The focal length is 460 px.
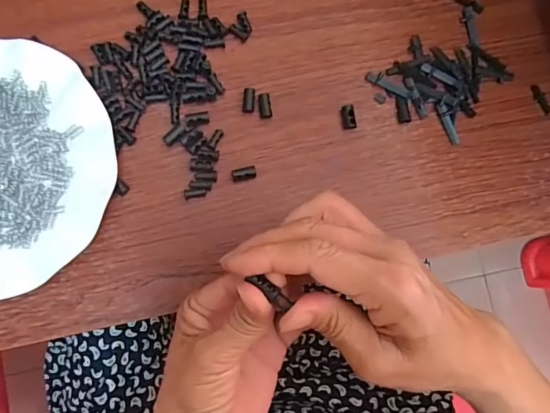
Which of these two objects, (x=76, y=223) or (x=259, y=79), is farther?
(x=259, y=79)

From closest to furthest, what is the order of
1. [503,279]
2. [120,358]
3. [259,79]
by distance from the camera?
[259,79], [120,358], [503,279]

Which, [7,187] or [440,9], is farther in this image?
[440,9]

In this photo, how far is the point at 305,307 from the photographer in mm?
233

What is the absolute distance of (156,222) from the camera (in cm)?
34.5

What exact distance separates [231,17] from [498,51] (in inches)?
8.74

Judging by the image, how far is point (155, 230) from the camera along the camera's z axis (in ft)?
1.13

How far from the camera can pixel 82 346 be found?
1.386 feet

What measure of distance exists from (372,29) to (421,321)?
0.873 ft

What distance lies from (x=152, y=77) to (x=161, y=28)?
41 millimetres

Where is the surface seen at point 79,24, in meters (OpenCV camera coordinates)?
(-0.155, -0.144, 0.358)

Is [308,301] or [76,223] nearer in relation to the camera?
[308,301]

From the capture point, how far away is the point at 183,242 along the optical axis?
34.3cm

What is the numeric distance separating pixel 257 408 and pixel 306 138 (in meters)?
0.20

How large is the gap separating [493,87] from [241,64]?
0.21m

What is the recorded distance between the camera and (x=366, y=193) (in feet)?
1.21

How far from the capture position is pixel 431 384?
0.793 ft

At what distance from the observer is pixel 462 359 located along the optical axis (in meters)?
0.24

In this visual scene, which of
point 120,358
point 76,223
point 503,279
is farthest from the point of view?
point 503,279

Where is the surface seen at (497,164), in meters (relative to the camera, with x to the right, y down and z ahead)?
(0.181, -0.034, 0.384)

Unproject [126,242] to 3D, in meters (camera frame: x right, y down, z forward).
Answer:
(-0.111, 0.027, 0.341)

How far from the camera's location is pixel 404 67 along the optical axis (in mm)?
379

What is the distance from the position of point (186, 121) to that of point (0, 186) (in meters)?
0.14
